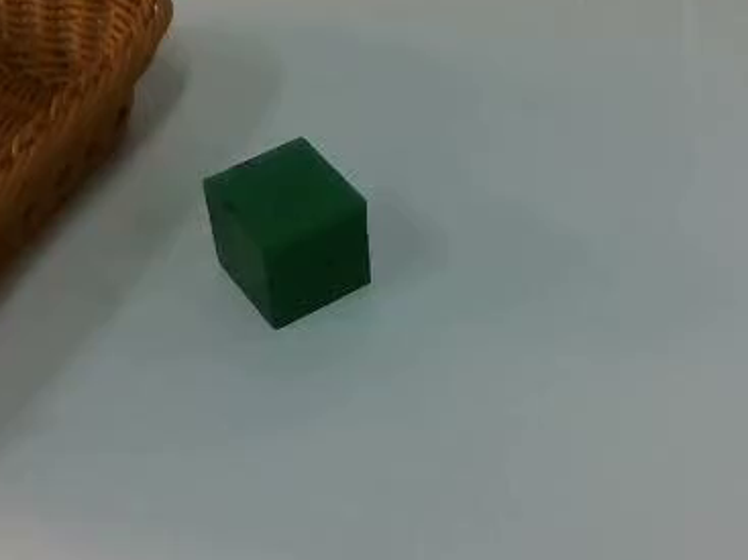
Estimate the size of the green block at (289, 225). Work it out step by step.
Real size ≈ 6.7 cm
Opposite edges: (255, 157), (328, 302)
Apparent size = √((328 − 255)² + (302 − 157)²) = 162 px
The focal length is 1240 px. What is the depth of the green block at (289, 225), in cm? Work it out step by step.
Distance from the camera = focal length × real size / apparent size = 1240 × 6.7 / 162 = 51.3 cm
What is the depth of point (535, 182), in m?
0.569
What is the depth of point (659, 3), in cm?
65.3
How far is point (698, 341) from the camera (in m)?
0.504
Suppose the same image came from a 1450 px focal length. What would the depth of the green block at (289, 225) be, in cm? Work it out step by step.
Distance from the camera = focal length × real size / apparent size = 1450 × 6.7 / 162 = 60.0 cm
